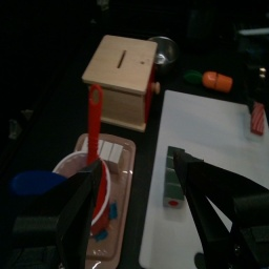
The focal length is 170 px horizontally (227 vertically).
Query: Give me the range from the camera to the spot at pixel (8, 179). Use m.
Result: Depth: 0.381 m.
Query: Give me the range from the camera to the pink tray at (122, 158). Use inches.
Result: It's about 14.9 in away.
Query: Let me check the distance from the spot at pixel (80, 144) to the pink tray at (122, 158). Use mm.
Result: My estimate is 115 mm.
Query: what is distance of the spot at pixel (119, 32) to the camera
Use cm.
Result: It's about 67.2 cm away.
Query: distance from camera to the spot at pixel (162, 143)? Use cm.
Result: About 41.4 cm.
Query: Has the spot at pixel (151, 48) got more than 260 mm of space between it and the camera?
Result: yes
